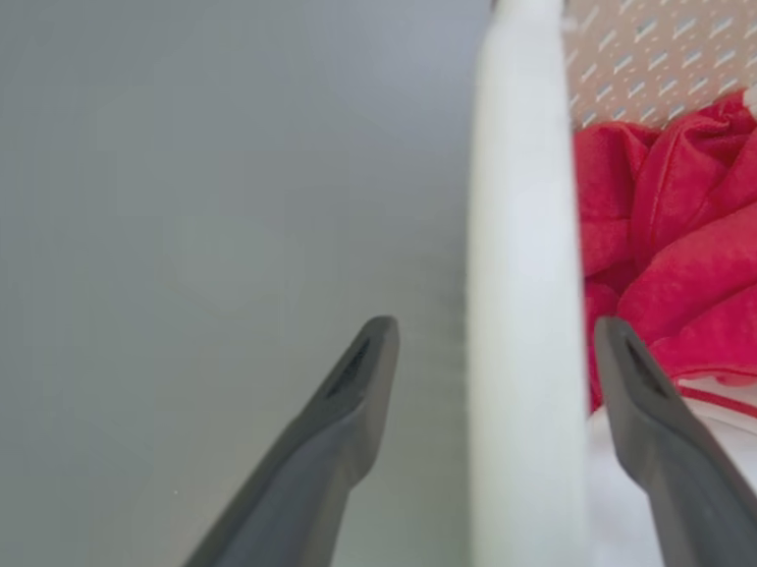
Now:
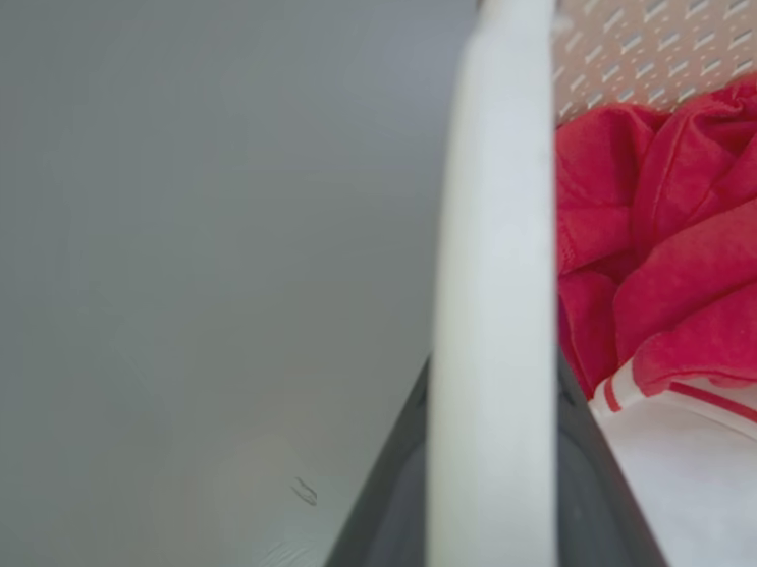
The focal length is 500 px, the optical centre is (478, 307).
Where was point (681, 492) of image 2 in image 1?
out of view
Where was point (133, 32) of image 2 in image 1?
out of view
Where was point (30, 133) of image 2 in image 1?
out of view
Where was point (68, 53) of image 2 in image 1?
out of view
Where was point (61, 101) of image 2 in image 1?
out of view
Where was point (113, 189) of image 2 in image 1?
out of view
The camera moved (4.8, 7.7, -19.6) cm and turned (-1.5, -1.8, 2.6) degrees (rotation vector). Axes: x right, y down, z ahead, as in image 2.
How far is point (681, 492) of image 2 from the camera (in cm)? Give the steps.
Match in image 1: out of view, so can't triangulate
Depth by eye ≈ 14.7 cm
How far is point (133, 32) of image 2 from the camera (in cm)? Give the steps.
Match in image 1: out of view, so can't triangulate
Depth by eye ≈ 32.9 cm
